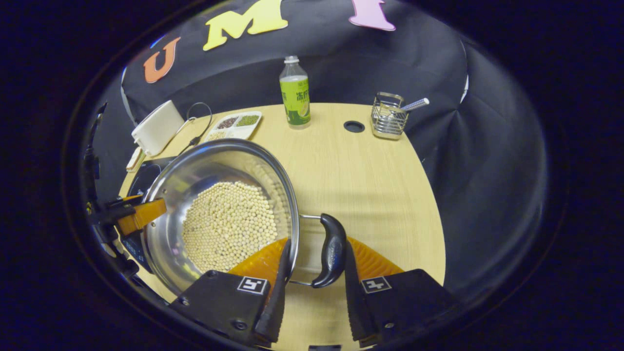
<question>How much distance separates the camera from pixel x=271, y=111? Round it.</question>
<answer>18 inches</answer>
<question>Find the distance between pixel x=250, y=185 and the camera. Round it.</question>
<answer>9 inches</answer>
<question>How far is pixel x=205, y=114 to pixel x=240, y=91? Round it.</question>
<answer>9 inches</answer>
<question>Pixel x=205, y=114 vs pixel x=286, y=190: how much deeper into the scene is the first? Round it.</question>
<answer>17 inches</answer>
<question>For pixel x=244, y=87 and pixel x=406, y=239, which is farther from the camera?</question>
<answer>pixel x=244, y=87</answer>
